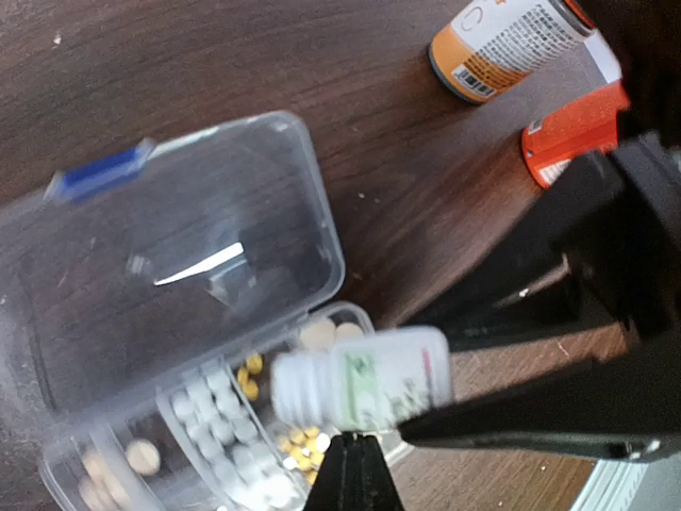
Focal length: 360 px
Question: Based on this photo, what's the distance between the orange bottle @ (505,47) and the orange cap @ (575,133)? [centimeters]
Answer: ~6.9 centimeters.

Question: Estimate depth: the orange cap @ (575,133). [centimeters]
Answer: ~17.3 centimeters.

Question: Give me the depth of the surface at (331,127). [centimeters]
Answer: ~15.2 centimeters.

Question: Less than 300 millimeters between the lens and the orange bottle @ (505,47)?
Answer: Yes.

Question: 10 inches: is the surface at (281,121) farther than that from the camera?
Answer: No.

